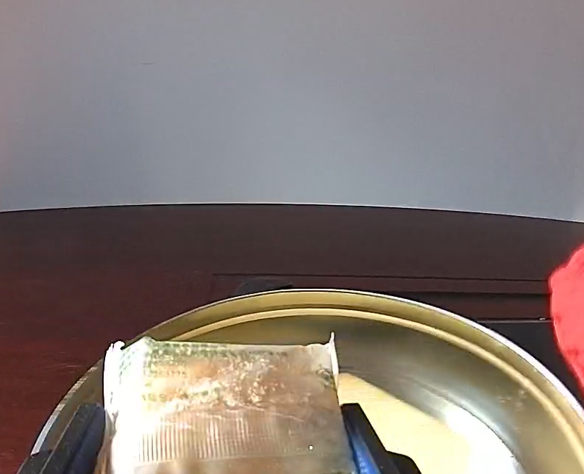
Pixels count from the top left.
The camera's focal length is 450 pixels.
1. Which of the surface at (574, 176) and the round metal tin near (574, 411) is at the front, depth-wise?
The round metal tin near (574, 411).
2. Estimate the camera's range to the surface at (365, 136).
22.1 inches.
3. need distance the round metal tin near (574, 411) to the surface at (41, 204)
25.5 inches.
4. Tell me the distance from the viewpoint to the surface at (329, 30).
19.8 inches.
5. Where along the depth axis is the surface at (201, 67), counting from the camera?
20.2 inches.
